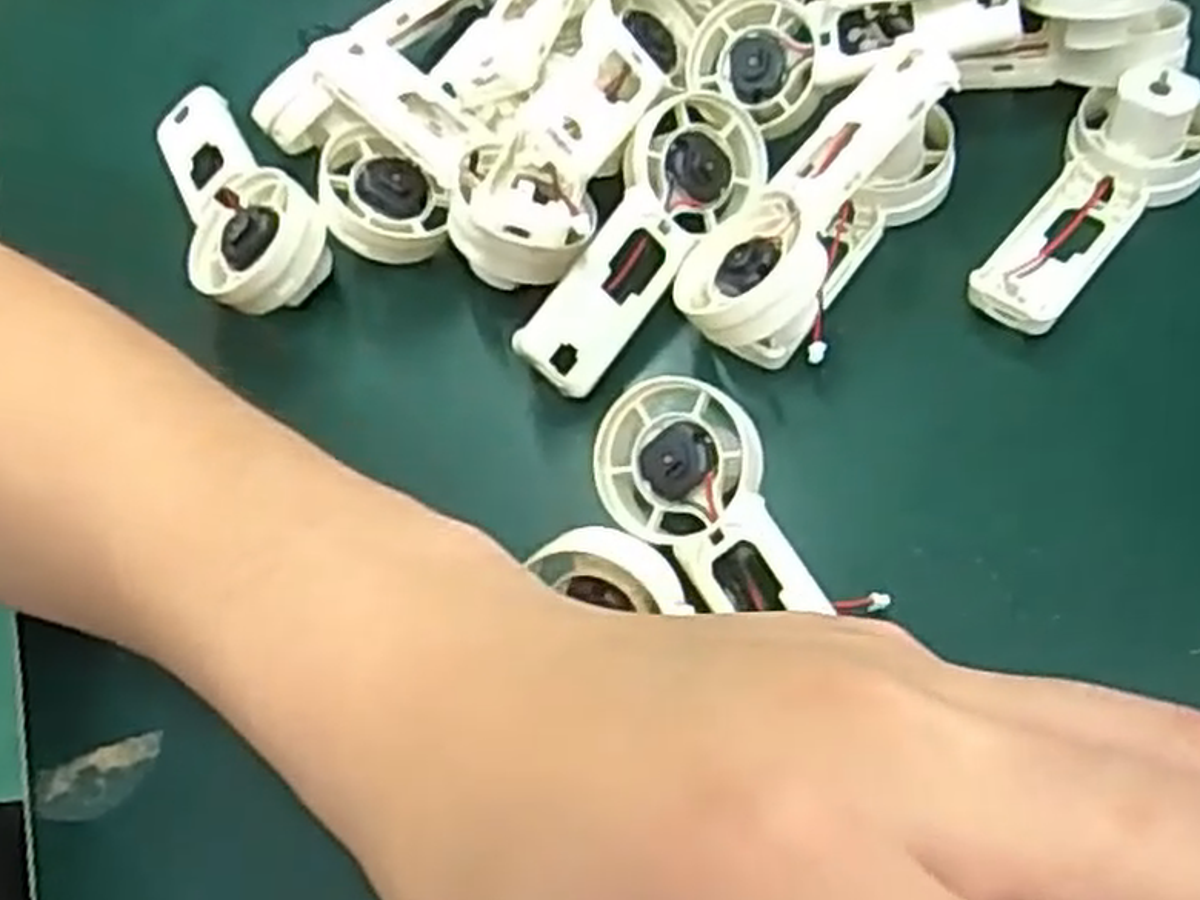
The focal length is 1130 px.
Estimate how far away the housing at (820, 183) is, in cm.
29.9
